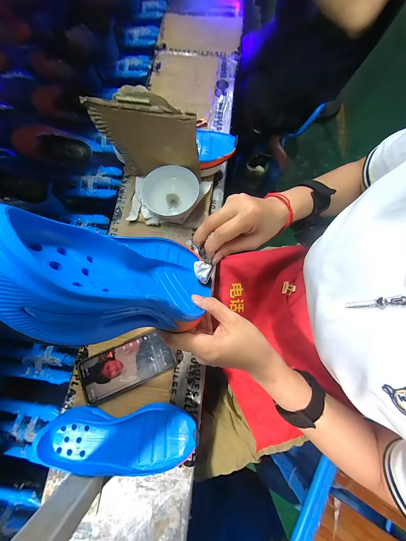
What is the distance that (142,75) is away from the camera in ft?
2.014

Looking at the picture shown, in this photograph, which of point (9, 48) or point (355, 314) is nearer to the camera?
point (355, 314)

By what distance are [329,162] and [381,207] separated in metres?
1.404

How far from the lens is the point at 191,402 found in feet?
1.161

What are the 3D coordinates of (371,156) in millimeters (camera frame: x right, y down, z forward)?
(243, -164, 286)

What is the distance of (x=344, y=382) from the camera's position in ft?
0.694

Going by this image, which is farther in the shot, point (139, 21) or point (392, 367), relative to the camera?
point (139, 21)

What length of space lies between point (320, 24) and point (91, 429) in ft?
3.322

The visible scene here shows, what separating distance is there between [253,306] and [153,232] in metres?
0.278

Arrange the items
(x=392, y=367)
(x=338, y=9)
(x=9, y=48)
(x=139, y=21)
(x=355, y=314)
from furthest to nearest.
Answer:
(x=139, y=21)
(x=9, y=48)
(x=338, y=9)
(x=355, y=314)
(x=392, y=367)

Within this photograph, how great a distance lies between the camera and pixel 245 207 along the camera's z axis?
229mm

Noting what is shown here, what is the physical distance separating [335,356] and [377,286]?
0.085 m

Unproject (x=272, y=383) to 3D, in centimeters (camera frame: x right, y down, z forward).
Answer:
(7.9, 13.0, 22.7)

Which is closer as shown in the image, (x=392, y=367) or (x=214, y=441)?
(x=392, y=367)

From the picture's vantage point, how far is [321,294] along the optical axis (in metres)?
0.239

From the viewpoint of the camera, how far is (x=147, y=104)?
28.5 cm

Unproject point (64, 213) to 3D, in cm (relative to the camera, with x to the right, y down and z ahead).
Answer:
(-32.8, -13.6, 47.2)

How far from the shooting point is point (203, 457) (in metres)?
0.400

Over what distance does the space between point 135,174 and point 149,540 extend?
65.7 cm

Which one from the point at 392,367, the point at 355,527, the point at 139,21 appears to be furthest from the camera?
the point at 139,21

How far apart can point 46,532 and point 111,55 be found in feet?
3.388

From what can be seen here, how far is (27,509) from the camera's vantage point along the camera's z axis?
1.173ft

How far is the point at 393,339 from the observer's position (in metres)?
0.181
